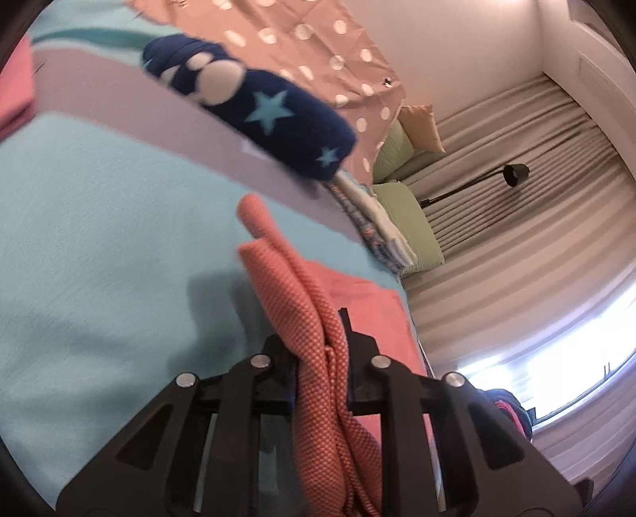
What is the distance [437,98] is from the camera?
122.8 cm

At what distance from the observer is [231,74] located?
0.745ft

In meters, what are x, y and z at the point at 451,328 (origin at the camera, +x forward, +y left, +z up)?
(1.227, -0.776, -0.445)

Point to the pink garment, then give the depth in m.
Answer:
(289, 295), 0.094 m

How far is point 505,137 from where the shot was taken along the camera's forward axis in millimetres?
1135

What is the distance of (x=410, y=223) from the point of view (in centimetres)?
123.6

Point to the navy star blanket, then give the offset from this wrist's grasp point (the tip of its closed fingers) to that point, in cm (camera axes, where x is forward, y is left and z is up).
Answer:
[254, 107], offset (12.2, 7.7, 21.0)

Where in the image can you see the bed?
[99, 238]

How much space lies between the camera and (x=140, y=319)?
0.090m

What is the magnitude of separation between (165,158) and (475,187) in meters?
1.575

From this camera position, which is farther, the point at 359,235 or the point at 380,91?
the point at 380,91

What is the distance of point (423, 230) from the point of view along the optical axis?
1224mm

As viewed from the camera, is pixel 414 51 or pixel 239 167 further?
pixel 414 51

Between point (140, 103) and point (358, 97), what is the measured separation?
0.986 m

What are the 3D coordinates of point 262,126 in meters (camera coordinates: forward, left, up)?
(0.268, 0.068, 0.154)

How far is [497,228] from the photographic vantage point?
113.6 cm

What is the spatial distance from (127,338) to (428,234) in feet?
4.364

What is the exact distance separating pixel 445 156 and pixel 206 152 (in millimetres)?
1642

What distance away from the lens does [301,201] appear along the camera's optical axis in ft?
0.959
